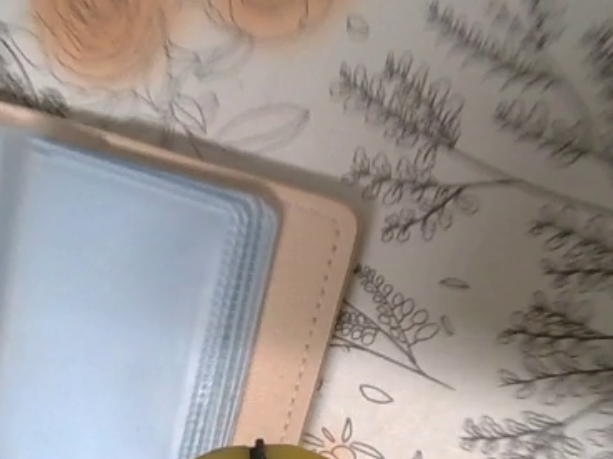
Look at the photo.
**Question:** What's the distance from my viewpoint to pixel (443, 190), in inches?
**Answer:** 4.8 in.

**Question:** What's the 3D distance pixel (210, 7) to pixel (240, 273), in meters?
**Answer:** 0.055 m.

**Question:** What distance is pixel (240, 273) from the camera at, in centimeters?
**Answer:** 13.3 cm.

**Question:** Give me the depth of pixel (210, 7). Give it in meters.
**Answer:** 0.132 m.

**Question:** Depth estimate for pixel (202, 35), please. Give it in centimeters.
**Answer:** 13.3 cm.

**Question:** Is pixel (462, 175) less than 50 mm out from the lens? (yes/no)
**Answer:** No.

